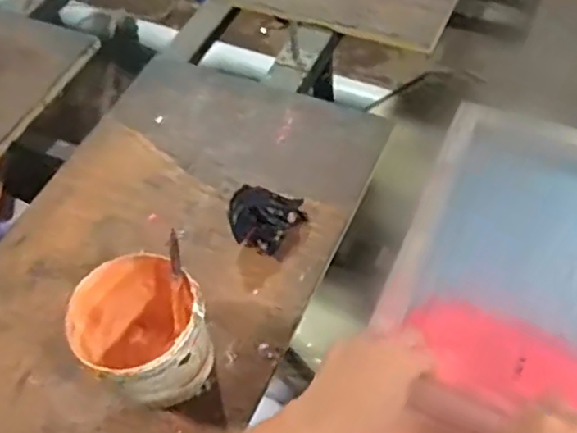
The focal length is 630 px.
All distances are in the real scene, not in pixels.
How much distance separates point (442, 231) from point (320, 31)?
1.443ft

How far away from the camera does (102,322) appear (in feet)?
2.201

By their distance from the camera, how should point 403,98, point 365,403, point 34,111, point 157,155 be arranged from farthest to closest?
point 403,98 → point 34,111 → point 157,155 → point 365,403

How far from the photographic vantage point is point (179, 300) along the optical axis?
2.124ft

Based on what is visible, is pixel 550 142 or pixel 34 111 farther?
pixel 34 111

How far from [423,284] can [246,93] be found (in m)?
0.385

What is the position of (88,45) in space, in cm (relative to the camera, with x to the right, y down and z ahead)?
(-33.0, -28.2, 107.0)

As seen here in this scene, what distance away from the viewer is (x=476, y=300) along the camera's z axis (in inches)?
27.97

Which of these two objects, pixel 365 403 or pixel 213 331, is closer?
pixel 365 403

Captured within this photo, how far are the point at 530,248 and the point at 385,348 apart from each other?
0.300 metres

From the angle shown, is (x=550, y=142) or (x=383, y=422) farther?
(x=550, y=142)

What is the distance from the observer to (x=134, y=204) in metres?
0.871

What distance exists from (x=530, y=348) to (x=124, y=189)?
560 mm

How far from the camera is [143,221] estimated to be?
858 mm

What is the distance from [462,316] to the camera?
700 millimetres

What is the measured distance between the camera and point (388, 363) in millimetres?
542

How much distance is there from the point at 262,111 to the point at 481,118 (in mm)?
305

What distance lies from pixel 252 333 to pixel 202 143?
1.042 ft

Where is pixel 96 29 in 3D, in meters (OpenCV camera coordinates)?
(-0.722, -0.703, 2.443)

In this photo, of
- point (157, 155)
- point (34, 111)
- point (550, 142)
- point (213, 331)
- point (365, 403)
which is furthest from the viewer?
point (34, 111)

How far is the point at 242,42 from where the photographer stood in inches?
91.98

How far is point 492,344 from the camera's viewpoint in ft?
2.229

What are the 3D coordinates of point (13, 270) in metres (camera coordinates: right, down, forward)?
(-0.346, 0.068, 0.817)
